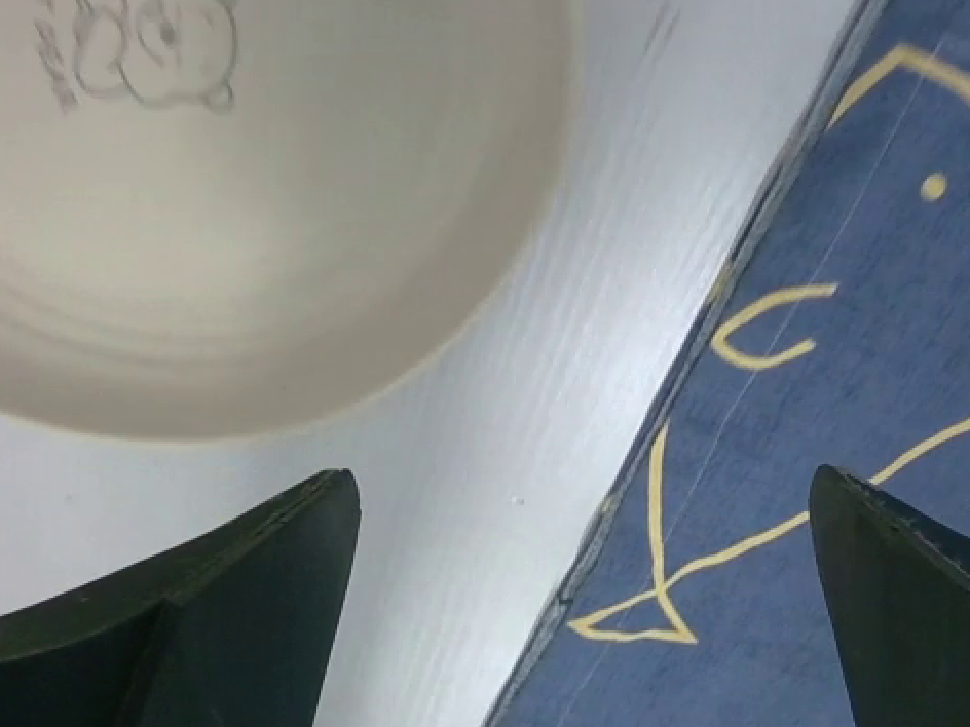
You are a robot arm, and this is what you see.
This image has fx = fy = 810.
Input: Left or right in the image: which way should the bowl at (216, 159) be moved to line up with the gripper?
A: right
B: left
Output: A
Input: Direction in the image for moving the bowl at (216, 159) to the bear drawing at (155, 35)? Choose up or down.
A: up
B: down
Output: A
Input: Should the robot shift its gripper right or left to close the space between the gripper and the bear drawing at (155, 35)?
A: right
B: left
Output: B
